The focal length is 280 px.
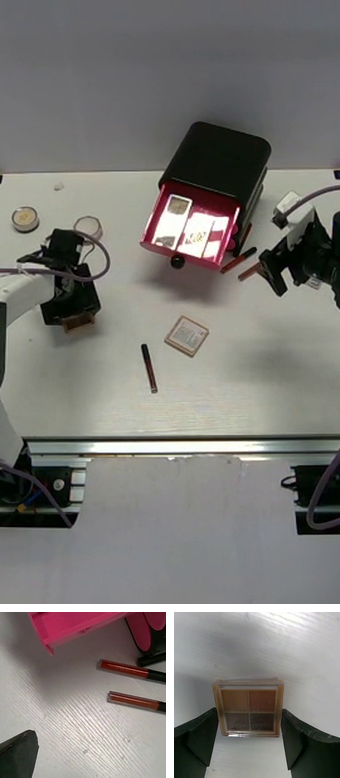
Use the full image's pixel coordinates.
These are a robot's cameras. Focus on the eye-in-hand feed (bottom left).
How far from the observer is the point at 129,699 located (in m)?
0.35

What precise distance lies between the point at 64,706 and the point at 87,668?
5.9cm

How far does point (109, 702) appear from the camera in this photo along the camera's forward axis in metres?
0.36

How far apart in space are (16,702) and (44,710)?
0.03m

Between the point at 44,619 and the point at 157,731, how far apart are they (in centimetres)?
19.6

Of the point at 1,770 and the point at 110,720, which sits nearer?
the point at 1,770

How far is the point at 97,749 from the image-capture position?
1.114 ft

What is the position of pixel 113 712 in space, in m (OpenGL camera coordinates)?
(0.039, -0.023, -0.353)

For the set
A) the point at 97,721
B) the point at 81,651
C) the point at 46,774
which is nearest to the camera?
the point at 46,774

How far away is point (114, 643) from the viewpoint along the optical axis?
1.243 feet

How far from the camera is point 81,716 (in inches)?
13.73

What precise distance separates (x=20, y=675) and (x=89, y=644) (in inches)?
3.83

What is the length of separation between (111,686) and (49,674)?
0.08 m

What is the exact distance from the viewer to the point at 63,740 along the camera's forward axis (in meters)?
0.34

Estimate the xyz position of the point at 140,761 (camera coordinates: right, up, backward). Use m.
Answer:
(0.072, -0.084, -0.340)

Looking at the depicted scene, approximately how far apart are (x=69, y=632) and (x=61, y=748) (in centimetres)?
15.5

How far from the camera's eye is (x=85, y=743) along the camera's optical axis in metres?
0.34

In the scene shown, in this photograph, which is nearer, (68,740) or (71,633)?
(71,633)

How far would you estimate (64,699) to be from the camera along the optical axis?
35.2 centimetres

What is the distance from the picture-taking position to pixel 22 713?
344 mm

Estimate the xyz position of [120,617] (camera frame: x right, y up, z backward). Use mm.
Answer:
(33, 67, -241)

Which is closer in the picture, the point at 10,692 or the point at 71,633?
the point at 71,633

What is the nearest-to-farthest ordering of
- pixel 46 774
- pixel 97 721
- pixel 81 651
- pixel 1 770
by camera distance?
1. pixel 1 770
2. pixel 46 774
3. pixel 97 721
4. pixel 81 651
